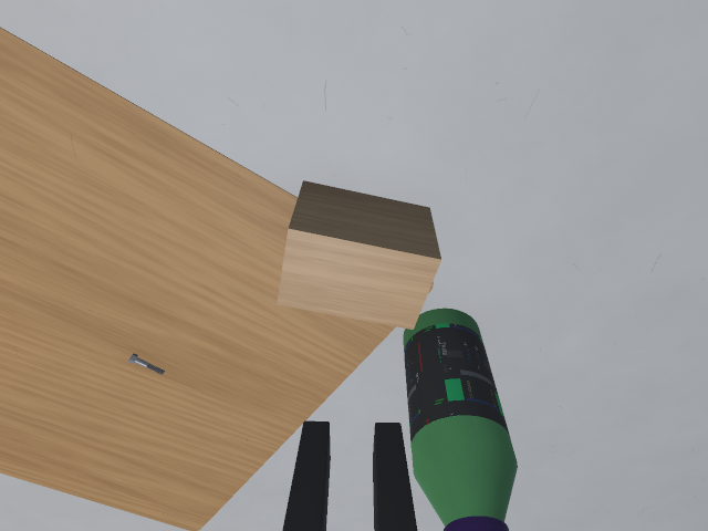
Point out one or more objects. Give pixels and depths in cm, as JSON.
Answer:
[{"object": "bolt", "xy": [145, 364], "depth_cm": 33.0}, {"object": "block", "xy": [358, 256], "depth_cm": 20.9}, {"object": "bottle", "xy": [457, 423], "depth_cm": 22.3}]

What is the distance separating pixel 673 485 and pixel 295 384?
362 mm

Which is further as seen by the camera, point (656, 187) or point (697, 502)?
point (697, 502)

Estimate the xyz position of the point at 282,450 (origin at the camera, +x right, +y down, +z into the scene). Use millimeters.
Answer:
(-64, 167, 398)

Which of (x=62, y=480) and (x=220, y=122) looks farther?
(x=62, y=480)

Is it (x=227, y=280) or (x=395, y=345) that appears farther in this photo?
(x=395, y=345)

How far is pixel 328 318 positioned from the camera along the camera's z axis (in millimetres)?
303

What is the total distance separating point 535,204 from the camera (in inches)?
9.80

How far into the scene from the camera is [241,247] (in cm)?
27.2

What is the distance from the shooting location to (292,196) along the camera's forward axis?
25.1 cm

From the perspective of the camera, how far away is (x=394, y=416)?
14.31 inches

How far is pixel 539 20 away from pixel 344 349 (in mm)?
228

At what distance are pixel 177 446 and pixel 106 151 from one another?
27.7 cm

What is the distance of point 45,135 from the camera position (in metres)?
0.235

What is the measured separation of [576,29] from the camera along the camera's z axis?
199mm

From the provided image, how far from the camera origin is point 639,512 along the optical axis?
43.7cm

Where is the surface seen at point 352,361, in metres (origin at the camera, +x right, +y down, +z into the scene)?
(-0.001, 0.071, 0.327)

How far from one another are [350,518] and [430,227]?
37.1 cm
